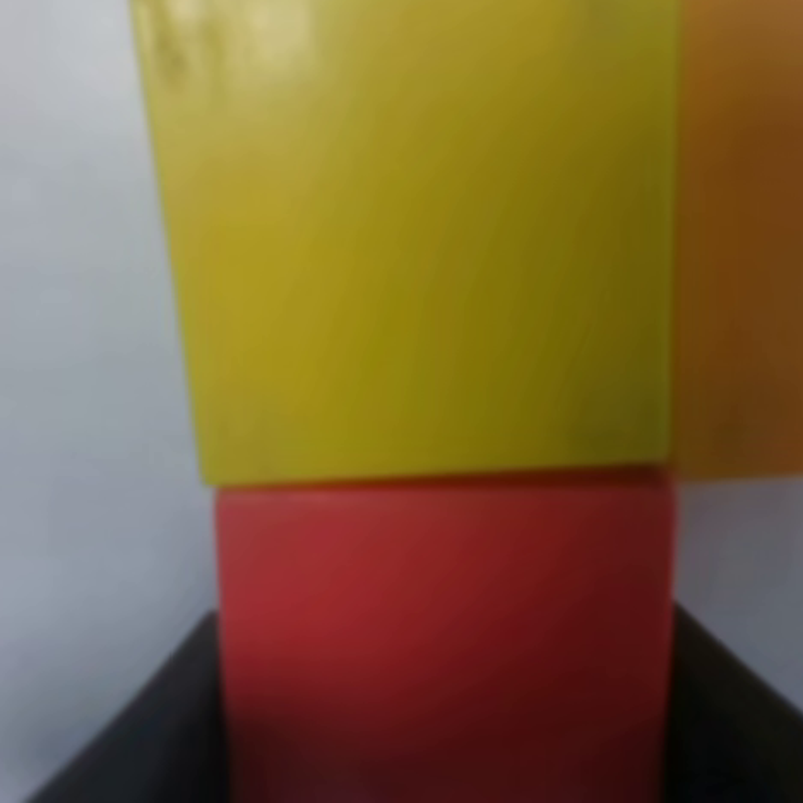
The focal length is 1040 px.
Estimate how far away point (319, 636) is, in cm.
10.2
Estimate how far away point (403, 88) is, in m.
0.089
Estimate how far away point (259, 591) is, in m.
0.102
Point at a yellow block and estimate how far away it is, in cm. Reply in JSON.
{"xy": [415, 173], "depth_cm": 9.1}
